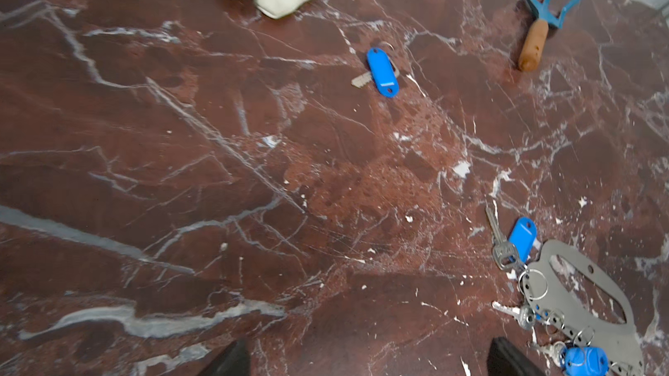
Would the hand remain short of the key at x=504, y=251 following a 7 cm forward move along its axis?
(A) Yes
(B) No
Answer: A
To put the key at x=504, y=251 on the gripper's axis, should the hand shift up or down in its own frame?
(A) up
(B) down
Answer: B
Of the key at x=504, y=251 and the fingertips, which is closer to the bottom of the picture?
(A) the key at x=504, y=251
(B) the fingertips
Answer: B
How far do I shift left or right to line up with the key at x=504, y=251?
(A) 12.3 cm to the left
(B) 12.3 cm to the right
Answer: B
